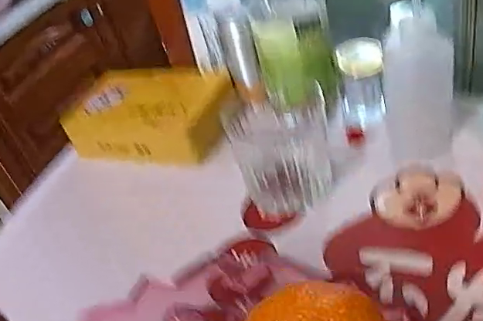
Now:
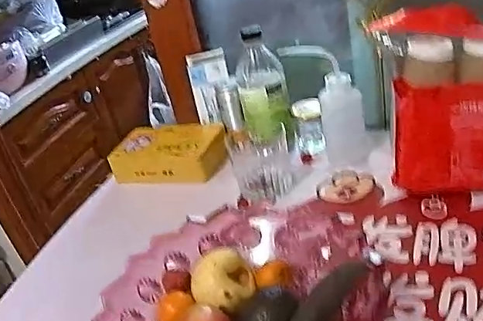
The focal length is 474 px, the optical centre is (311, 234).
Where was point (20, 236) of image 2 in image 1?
[3, 184]
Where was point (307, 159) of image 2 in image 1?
[356, 138]
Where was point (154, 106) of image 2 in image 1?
hidden
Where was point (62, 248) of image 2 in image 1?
out of view
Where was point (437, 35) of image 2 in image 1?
out of view
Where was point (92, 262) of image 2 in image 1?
[28, 298]
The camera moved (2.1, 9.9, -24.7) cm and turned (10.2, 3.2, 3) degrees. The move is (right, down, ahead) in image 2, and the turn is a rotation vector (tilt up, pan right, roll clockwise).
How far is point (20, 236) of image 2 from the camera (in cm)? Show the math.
Same point in image 1: (3, 184)
Lens distortion: too large to triangulate
Depth ≈ 128.6 cm
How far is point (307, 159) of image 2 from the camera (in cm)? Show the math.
Same point in image 1: (356, 138)
Lens distortion: small
Corrected for the turn = (356, 138) rotated by (-10.2, -3.2, -3) degrees = (326, 222)
Disparity in y = 222 − 159 = 63 px
Pixels from centre = 222 − 234 = -12 px
Depth = (focal length × move down − pixels from centre × move ahead) ÷ disparity = (474 × 9.9 − (-12) × (-24.7)) ÷ 63 = (4692.6 − 296.4) ÷ 63 = 4396.2 ÷ 63 = 69.8 cm
